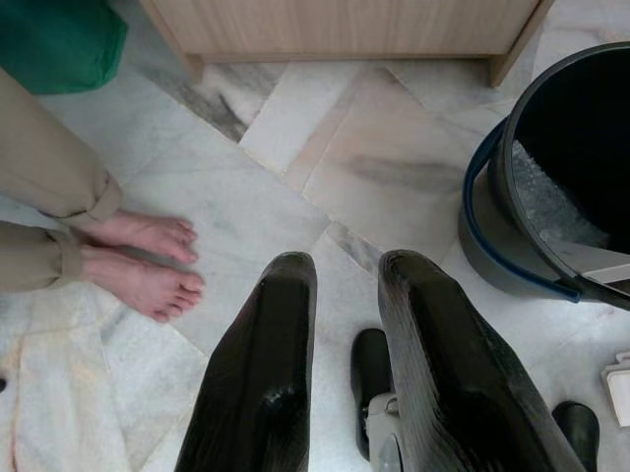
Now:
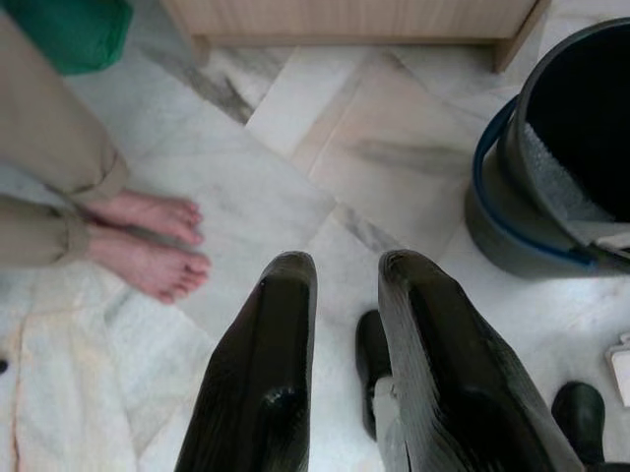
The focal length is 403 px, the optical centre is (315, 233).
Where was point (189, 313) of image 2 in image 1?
[184, 331]
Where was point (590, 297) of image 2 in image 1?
[585, 315]
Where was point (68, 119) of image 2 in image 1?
[57, 150]
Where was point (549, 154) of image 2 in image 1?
[543, 174]
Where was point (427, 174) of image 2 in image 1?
[421, 191]
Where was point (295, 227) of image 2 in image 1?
[289, 245]
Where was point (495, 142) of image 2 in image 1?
[485, 165]
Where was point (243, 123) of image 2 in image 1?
[237, 140]
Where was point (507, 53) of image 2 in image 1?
[501, 68]
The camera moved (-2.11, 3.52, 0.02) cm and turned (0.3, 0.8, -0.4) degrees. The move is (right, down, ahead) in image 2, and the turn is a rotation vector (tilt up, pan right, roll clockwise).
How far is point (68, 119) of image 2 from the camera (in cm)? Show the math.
Same point in image 1: (57, 150)
Lens distortion: small
Without the rotation = (57, 150) rotated by (-0.3, -0.8, 0.4) degrees = (50, 150)
Disparity in y = 150 - 119 = 31 px
Pixels from centre = 150 - 233 = -83 px
Depth = (focal length * move down - pixels from centre * move ahead) / disparity = (403 * 3.52 - (-83) * 0.02) / 31 = (1418.56 - (-1.66)) / 31 = 1420.22 / 31 = 45.8 cm
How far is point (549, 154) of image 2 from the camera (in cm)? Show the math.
Same point in image 1: (543, 174)
Lens distortion: small
Without the rotation = (543, 174) rotated by (-0.3, -0.8, 0.4) degrees = (536, 178)
Disparity in y = 178 - 154 = 24 px
Pixels from centre = 178 - 233 = -55 px
Depth = (focal length * move down - pixels from centre * move ahead) / disparity = (403 * 3.52 - (-55) * 0.02) / 24 = (1418.56 - (-1.1)) / 24 = 1419.66 / 24 = 59.2 cm
